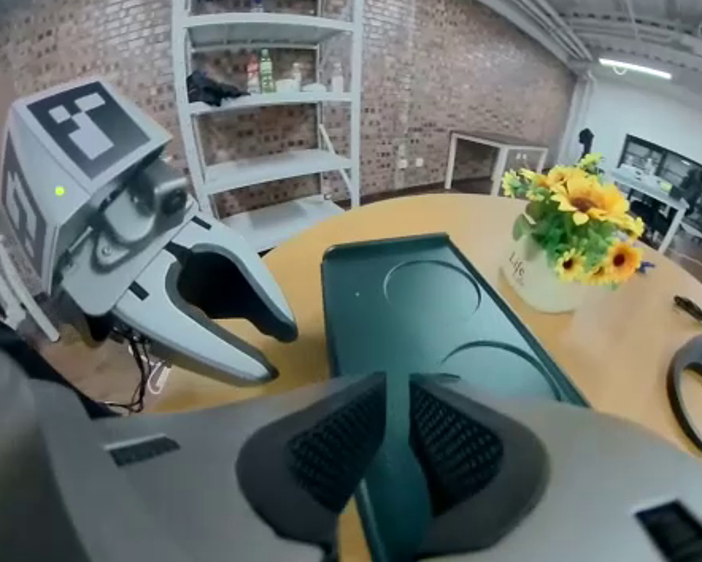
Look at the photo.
How far back from the lens is point (477,175)? Give it in inches. Reply in plain English. I'd estimate 114.1 in.
Is point (277,459) further back in the scene than the lid at (410,291)? No
How far is point (494,103) from where the picture was taken? Give it in inches. Reply in plain English. About 91.6 in from the camera.
Is it point (475,240) or point (401,38) that's farther from the camera? Reply in plain English. The more distant is point (401,38).
